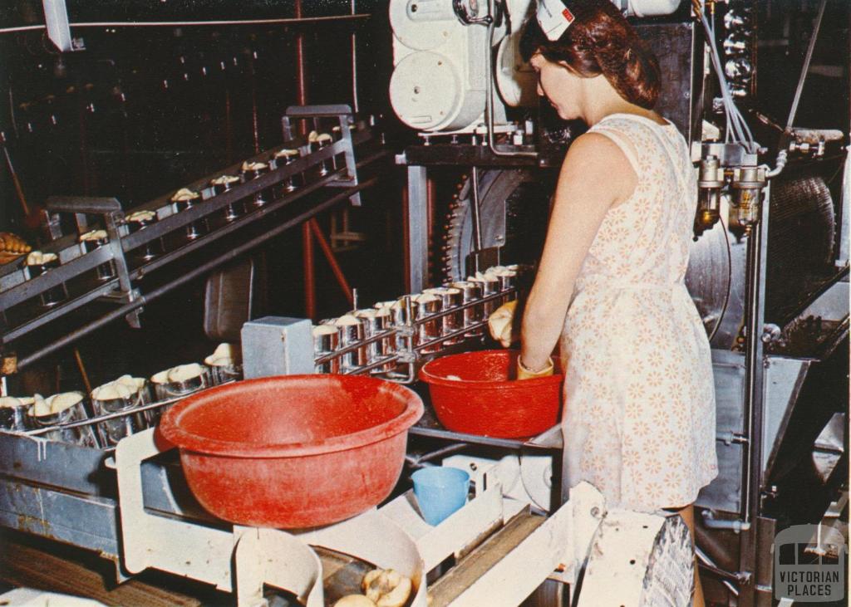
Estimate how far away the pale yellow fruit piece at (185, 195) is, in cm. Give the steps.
Edges: (171, 198), (199, 193)
Actual size ≈ 12.6 cm
Apparent size = √((199 - 171)² + (198 - 193)²) = 28 px
Focal length ≈ 780 px
Depth = focal length · actual size / apparent size = 780 · 12.6 / 28 = 351.0 cm
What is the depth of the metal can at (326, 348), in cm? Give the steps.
Edges: (326, 324), (327, 373)
Actual size ≈ 14.0 cm
Apparent size = √((327 - 326)² + (373 - 324)²) = 49 px
Depth = focal length · actual size / apparent size = 780 · 14.0 / 49 = 222.9 cm
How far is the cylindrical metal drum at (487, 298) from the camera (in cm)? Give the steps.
Edges: (475, 273), (486, 319)
Actual size ≈ 18.2 cm
Apparent size = √((486 - 475)² + (319 - 273)²) = 47 px
Depth = focal length · actual size / apparent size = 780 · 18.2 / 47 = 302.0 cm
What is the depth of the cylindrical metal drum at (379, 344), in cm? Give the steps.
Edges: (370, 308), (387, 373)
Actual size ≈ 20.9 cm
Apparent size = √((387 - 370)² + (373 - 308)²) = 67 px
Depth = focal length · actual size / apparent size = 780 · 20.9 / 67 = 243.3 cm
